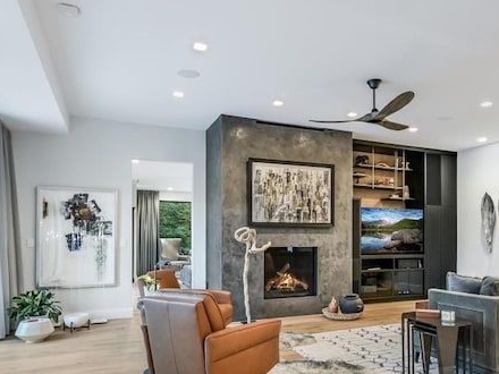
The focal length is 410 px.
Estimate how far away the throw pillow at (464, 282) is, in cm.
383.0
